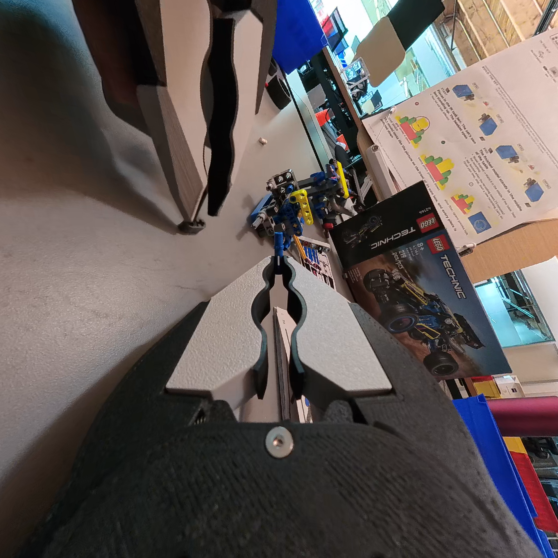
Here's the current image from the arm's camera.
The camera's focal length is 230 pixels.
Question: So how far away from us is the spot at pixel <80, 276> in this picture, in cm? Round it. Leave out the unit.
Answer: 10

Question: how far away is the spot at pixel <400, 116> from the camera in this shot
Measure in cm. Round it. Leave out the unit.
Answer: 42

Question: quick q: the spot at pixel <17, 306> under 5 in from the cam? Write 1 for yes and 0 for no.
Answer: 1

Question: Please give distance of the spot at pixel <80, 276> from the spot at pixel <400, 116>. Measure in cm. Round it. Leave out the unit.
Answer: 52

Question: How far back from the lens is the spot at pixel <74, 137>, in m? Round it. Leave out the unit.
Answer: 0.11

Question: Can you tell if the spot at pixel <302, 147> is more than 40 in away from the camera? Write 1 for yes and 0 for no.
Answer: 0

